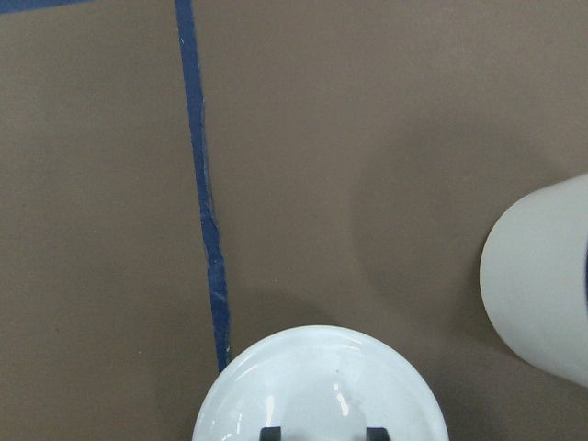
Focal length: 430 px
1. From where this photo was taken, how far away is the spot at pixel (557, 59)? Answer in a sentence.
The distance between the lens and the spot at pixel (557, 59) is 23.8 cm.
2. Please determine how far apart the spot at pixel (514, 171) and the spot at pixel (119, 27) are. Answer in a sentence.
The spot at pixel (514, 171) and the spot at pixel (119, 27) sit about 23.5 cm from each other.
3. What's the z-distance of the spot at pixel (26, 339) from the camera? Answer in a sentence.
The spot at pixel (26, 339) is at a depth of 22.7 cm.
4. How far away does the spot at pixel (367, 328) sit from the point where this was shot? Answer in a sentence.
The spot at pixel (367, 328) appears at a camera distance of 22.5 cm.
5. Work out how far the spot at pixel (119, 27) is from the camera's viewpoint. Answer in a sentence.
Measured from the camera, the spot at pixel (119, 27) is 24.3 cm away.
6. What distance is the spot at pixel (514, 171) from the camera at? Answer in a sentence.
The photo places the spot at pixel (514, 171) at a depth of 23.3 cm.
